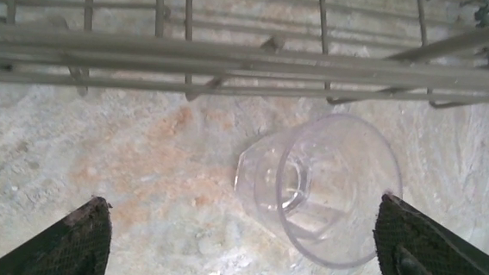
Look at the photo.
Is the dish rack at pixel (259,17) right of the gripper or left of it?
Answer: right
What's the approach distance from the fingertips to the dish rack? Answer in cm. Number only.
Answer: 21.6
